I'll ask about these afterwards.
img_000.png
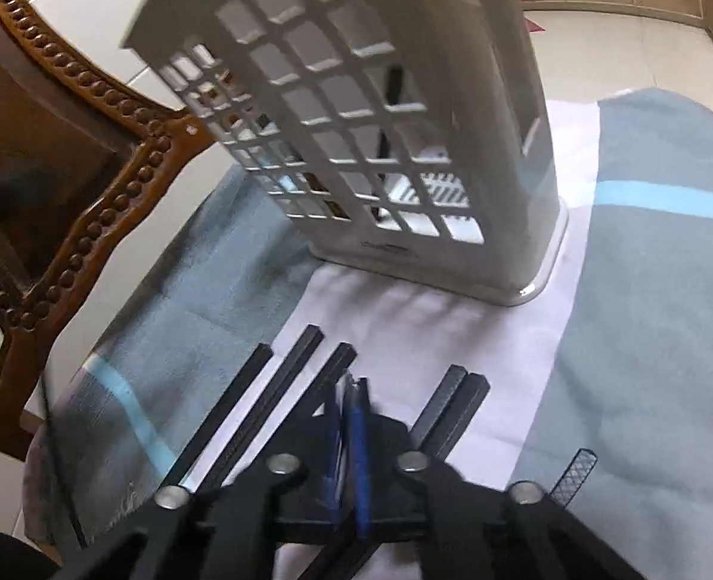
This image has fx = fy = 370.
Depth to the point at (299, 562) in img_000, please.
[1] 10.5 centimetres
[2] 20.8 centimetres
1

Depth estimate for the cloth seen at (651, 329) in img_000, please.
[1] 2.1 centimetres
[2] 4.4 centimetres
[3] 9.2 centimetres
3

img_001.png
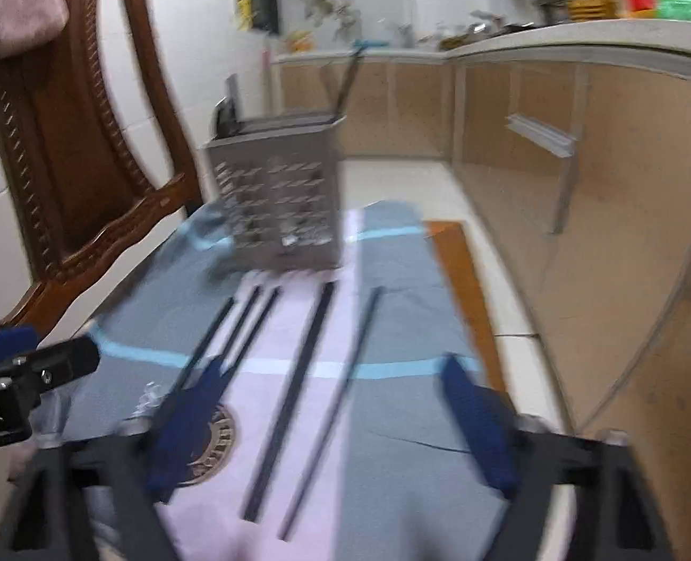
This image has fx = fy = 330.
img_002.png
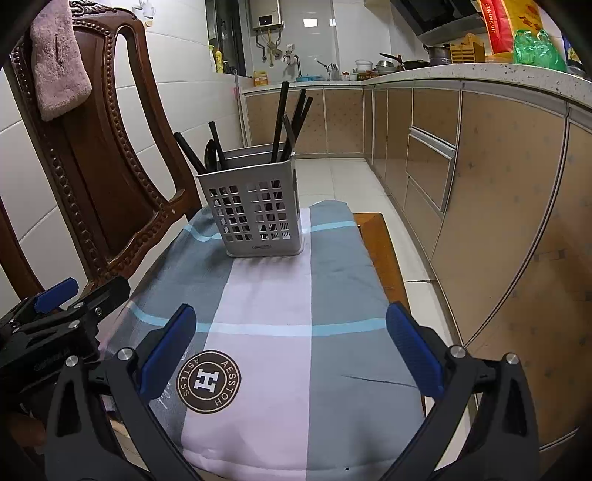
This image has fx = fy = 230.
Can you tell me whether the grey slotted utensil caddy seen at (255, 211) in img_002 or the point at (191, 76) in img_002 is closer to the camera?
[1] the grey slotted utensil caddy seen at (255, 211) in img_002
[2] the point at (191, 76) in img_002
1

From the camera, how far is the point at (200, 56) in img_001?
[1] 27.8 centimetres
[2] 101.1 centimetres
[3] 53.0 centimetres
2

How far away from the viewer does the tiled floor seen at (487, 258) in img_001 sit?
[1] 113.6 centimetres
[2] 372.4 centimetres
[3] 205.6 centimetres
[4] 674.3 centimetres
1

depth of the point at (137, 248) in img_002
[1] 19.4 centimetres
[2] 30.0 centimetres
2

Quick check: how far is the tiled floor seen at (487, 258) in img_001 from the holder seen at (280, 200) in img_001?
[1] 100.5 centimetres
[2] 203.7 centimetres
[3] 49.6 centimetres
1

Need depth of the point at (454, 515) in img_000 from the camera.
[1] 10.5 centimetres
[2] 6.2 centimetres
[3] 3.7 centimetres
2

